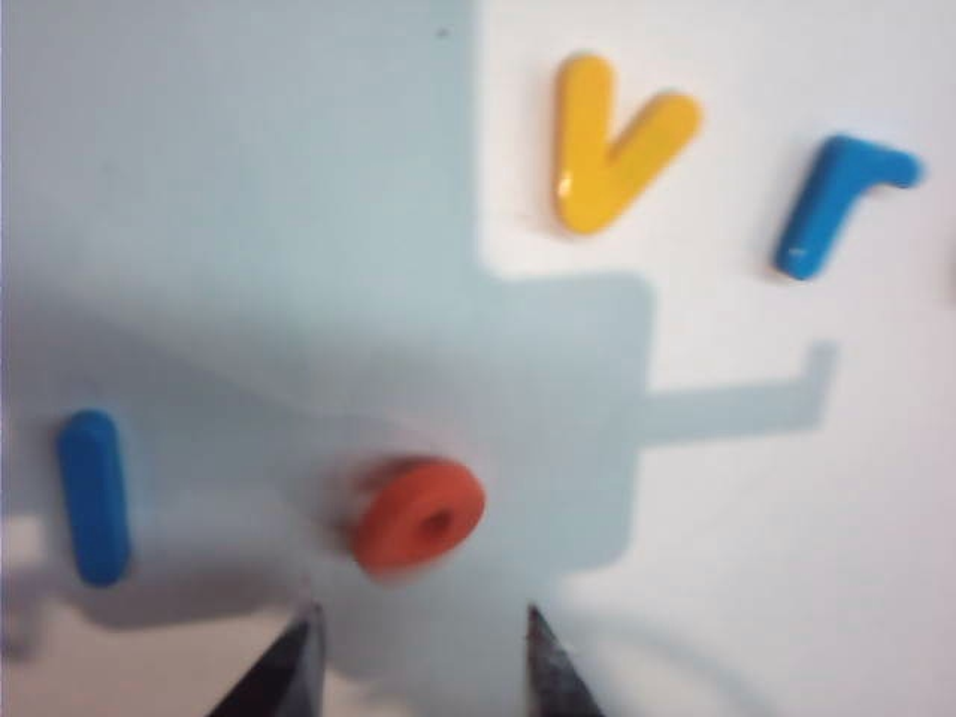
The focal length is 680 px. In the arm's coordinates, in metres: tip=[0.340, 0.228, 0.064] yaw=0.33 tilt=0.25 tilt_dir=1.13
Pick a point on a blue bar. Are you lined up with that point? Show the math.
Blue bar: pixel (93, 496)
Going straight down, the gripper lands at: (411, 496)
Gap right in the picture ≈ -0.052 m
Gap up in the picture ≈ 0.006 m
Picture right, in the arm's axes = (cos(yaw), sin(yaw)) = (cos(0.33), sin(0.33)) = (0.946, 0.324)
Picture up, in the arm's axes = (-sin(yaw), cos(yaw)) = (-0.324, 0.946)
Move = gap right * picture right + gap up * picture up = -0.052 * (0.946, 0.324) + 0.006 * (-0.324, 0.946) = (-0.051, -0.011) m
Target = tip + move = (0.340, 0.228) + (-0.051, -0.011) = (0.289, 0.217) m
Length of the move = sqrt((-0.051)^2 + (-0.011)^2) = 0.052 m
Lined up (within 0.02 m)? 0.052 >= 0.02, so no
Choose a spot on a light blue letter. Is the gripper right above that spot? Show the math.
Light blue letter: pixel (837, 200)
Going straight down, the gripper lands at: (411, 496)
Gap right in the picture ≈ 0.071 m
Gap up in the picture ≈ 0.054 m
Picture right, in the arm's axes = (cos(yaw), sin(yaw)) = (cos(0.33), sin(0.33)) = (0.946, 0.324)
Picture up, in the arm's axes = (-sin(yaw), cos(yaw)) = (-0.324, 0.946)
Move = gap right * picture right + gap up * picture up = 0.071 * (0.946, 0.324) + 0.054 * (-0.324, 0.946) = (0.050, 0.074) m
Target = tip + move = (0.340, 0.228) + (0.050, 0.074) = (0.390, 0.302) m
Length of the move = sqrt(0.050^2 + 0.074^2) = 0.089 m
Lined up (within 0.02 m)? 0.089 >= 0.02, so no
